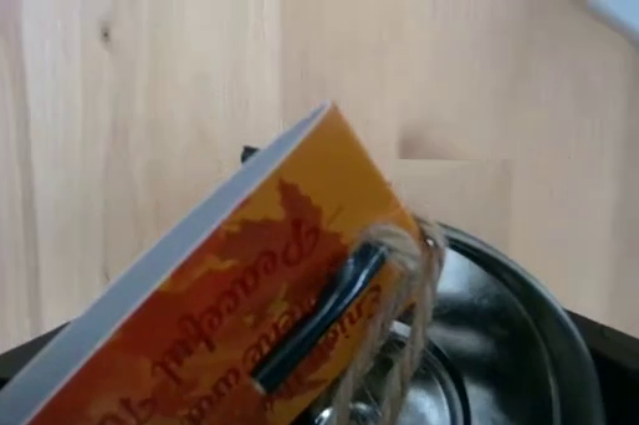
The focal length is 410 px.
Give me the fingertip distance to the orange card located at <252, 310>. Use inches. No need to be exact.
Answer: 2
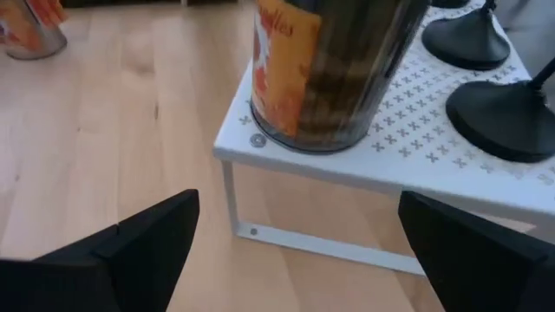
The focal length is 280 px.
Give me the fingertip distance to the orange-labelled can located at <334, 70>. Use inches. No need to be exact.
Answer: 2
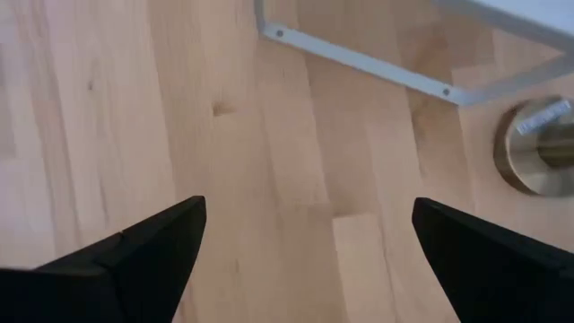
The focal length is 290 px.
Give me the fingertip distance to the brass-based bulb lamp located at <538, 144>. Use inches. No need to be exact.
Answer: 11
